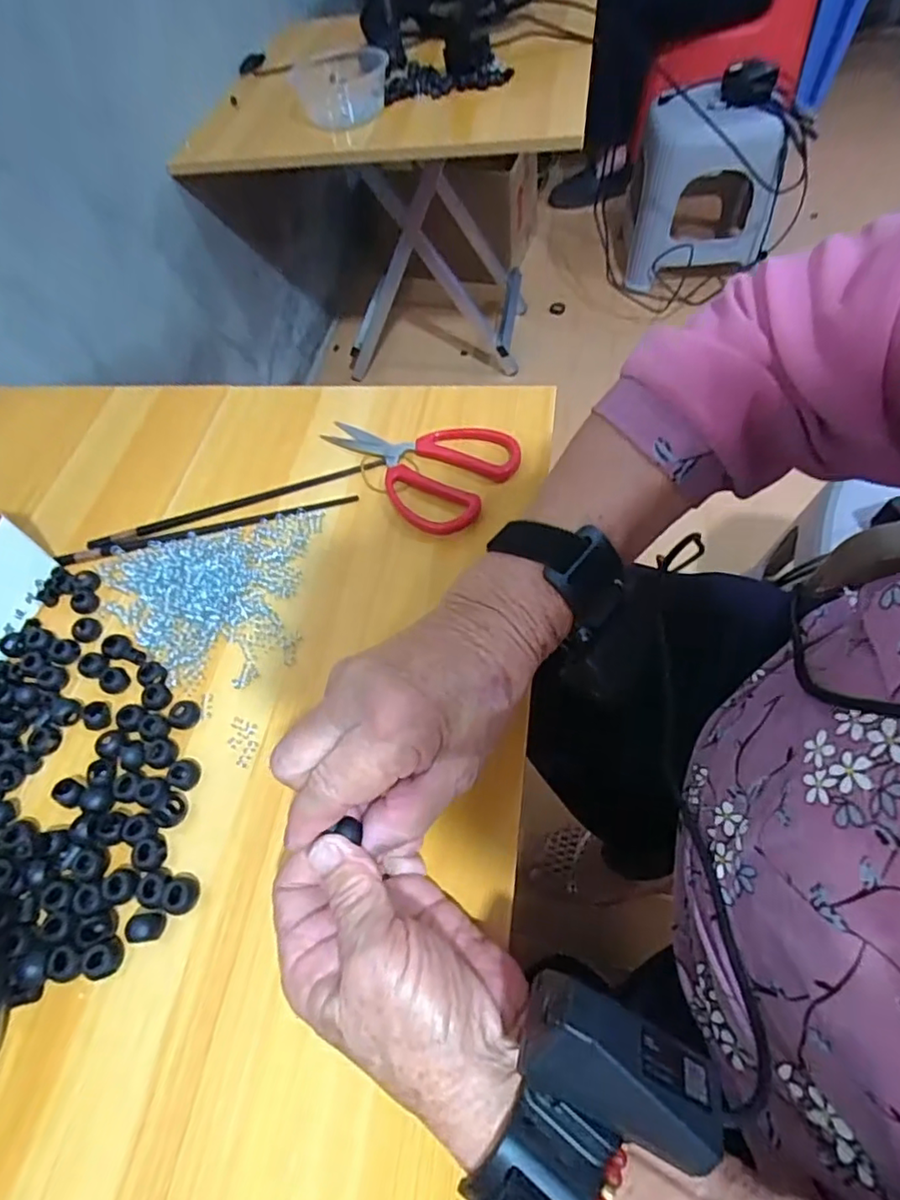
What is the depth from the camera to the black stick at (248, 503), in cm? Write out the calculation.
Edges: (88, 547), (380, 462)
True span across the view ~ 23.9 cm
Span in pixels = sqrt((380 - 88)**2 + (547 - 462)**2) = 304 px
Focal length ~ 590 px
Distance from the camera = focal length * true span / span in pixels = 590 * 23.9 / 304 = 46.4 cm
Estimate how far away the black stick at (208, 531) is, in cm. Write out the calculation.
Edges: (58, 561), (358, 495)
True span across the view ~ 23.5 cm
Span in pixels = sqrt((358 - 58)**2 + (561 - 495)**2) = 307 px
Distance from the camera = focal length * true span / span in pixels = 590 * 23.5 / 307 = 45.2 cm
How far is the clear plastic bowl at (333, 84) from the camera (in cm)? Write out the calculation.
Edges: (290, 80), (385, 80)
True span across the view ~ 14.3 cm
Span in pixels = 385 - 290 = 95 px
Distance from the camera = focal length * true span / span in pixels = 590 * 14.3 / 95 = 88.8 cm
